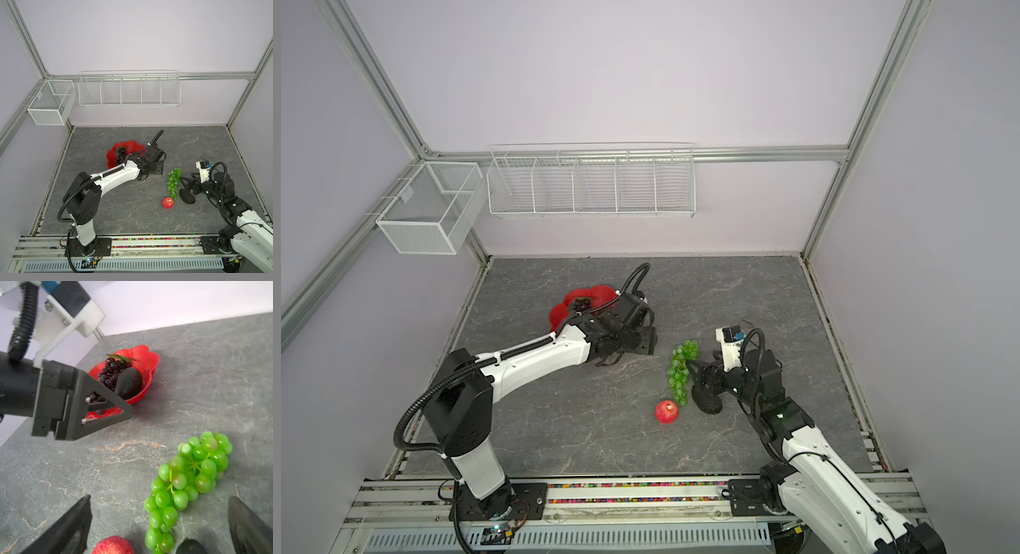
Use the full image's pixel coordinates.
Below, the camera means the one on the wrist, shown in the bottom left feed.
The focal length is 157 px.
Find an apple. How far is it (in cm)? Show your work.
Pixel: (112, 550)
Edges: (94, 548), (132, 548)
Size in pixels = 132 - 94 = 38 px
Real size: about 4.7 cm
Depth = focal length * real size / size in pixels = 157 * 4.7 / 38 = 19.4 cm
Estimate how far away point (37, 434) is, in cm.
14.0
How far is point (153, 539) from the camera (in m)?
0.189
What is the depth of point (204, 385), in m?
0.340
